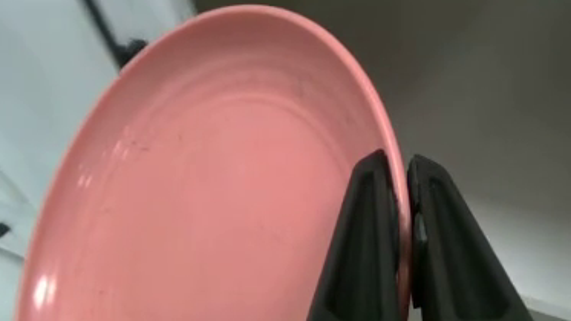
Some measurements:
The distance between the camera and the spot at pixel (161,260) comes out to 18.1 centimeters.
Along the camera's viewing axis, the plate at (216,228) is 16.9 centimeters out.
The estimated depth of the spot at pixel (259,228) from the camera is 15.8 centimeters.
The spot at pixel (72,204) appears at a camera distance of 20.5 centimeters.
Measured from the camera, the closer of the spot at pixel (366,45) and the spot at pixel (556,208) is the spot at pixel (556,208).
The depth of the spot at pixel (29,104) is 46.4 centimeters.
The camera is separated from the spot at pixel (556,152) by 41.7 centimeters.
